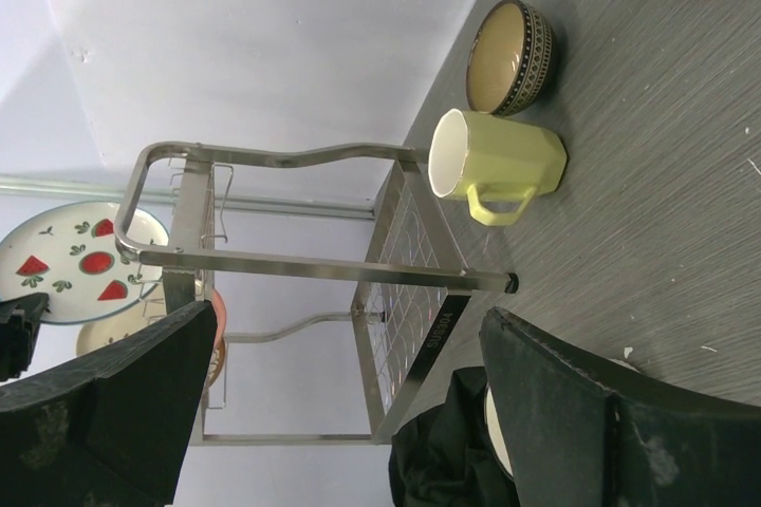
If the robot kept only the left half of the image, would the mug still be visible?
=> no
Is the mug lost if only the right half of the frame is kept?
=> no
